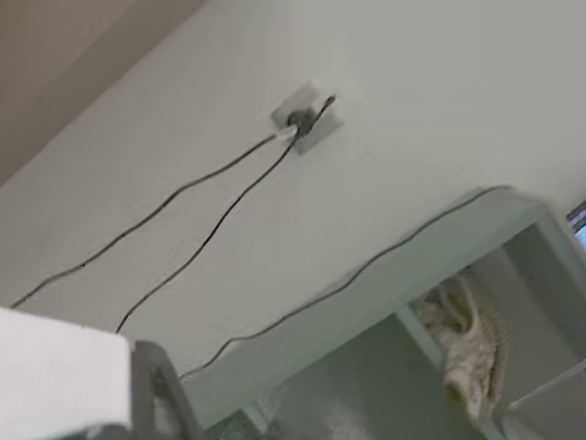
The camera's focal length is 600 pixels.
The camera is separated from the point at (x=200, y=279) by 106.3 cm.
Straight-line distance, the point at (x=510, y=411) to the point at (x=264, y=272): 48.6 cm.
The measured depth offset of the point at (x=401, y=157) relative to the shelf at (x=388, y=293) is 19.0 cm.
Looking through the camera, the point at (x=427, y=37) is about 106.4 cm away.
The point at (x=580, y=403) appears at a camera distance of 114.1 cm.
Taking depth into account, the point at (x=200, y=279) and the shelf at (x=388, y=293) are 33.7 cm apart.
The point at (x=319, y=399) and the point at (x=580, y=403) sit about 43.3 cm from each other.
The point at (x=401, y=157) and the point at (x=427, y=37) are 18.3 cm apart.
